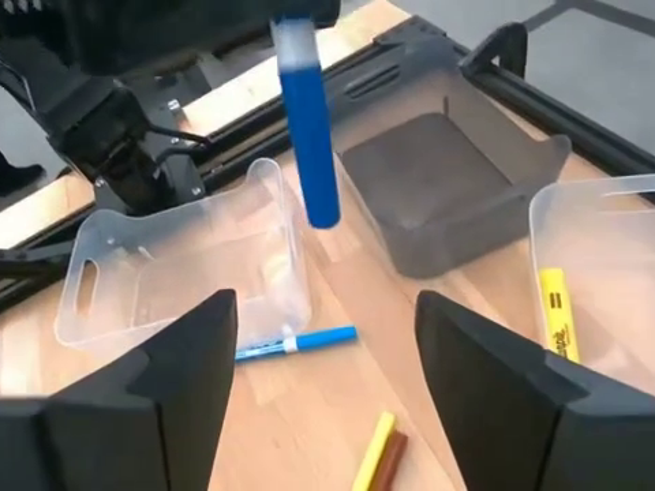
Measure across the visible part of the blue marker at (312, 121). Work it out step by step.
Real span ≈ 1.1 cm
Edges: (288, 126), (329, 119)
Span in the image = √((329 − 288)² + (126 − 119)²) = 42 px
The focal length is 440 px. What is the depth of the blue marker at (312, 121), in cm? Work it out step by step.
Depth = focal length × real span ÷ span in the image = 440 × 1.1 ÷ 42 = 11.5 cm
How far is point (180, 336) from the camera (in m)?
0.078
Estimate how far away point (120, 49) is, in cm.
13.2
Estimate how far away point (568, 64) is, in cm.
158.5
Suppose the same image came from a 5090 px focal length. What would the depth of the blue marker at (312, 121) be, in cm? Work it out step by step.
Depth = focal length × real span ÷ span in the image = 5090 × 1.1 ÷ 42 = 133.3 cm
